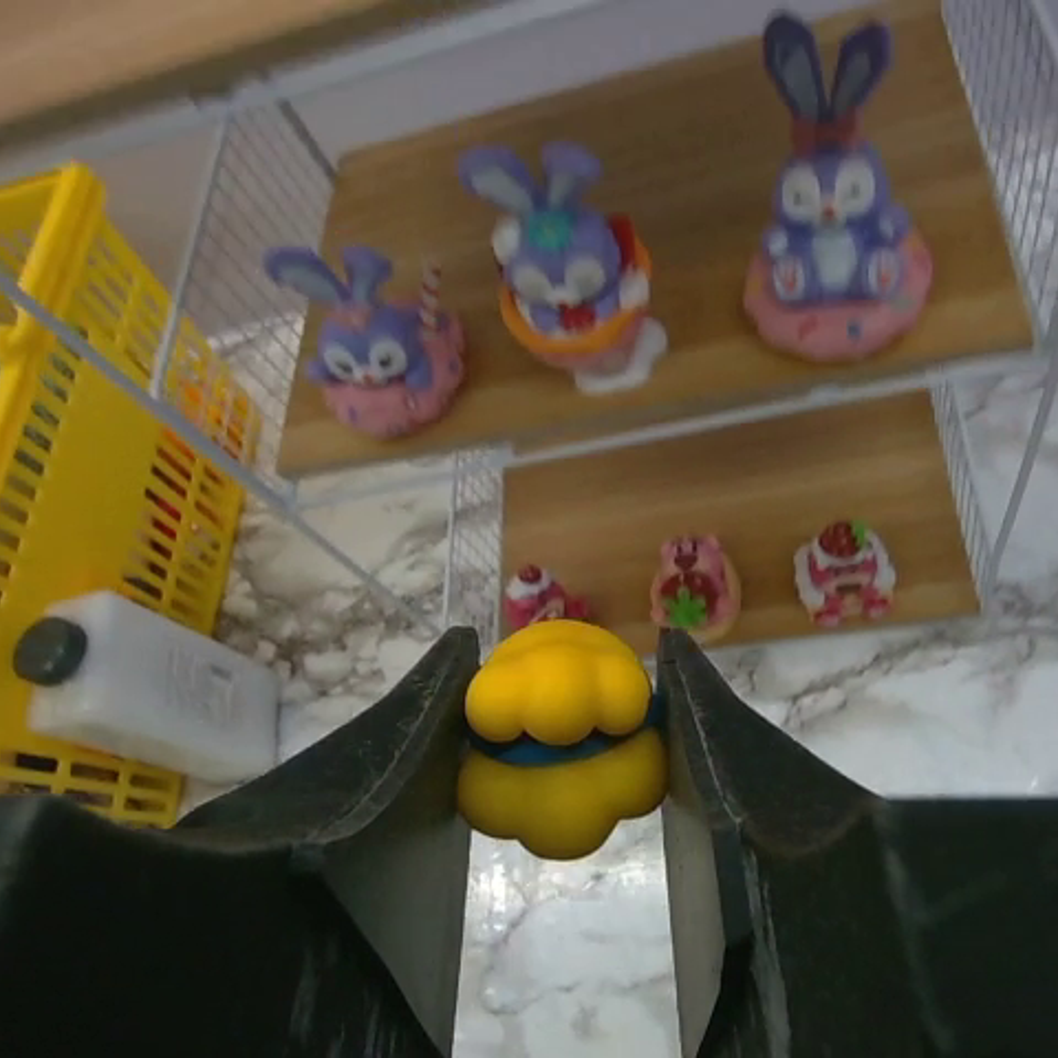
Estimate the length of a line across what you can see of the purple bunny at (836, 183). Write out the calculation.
Physical span ≈ 7.2 cm
Edge pixels: (836, 65), (836, 300)
Apparent span = 300 - 65 = 235 px
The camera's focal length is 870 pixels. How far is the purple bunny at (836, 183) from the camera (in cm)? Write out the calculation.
Depth = focal length · physical span / apparent span = 870 · 7.2 / 235 = 26.7 cm
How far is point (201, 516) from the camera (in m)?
0.63
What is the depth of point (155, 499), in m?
0.59
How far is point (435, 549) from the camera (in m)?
0.62
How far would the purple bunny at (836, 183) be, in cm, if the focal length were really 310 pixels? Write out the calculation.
Depth = focal length · physical span / apparent span = 310 · 7.2 / 235 = 9.5 cm
